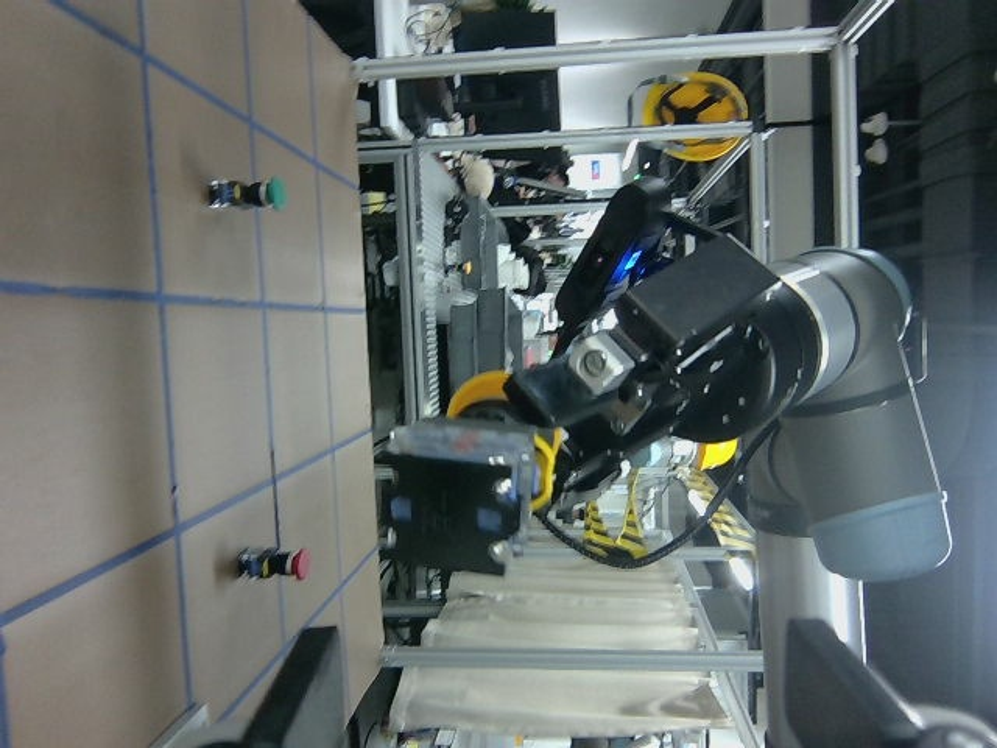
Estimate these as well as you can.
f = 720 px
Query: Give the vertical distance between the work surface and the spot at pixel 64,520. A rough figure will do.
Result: ~0 millimeters
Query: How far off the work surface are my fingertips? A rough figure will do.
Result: ~409 millimeters
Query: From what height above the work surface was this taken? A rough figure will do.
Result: ~414 millimeters
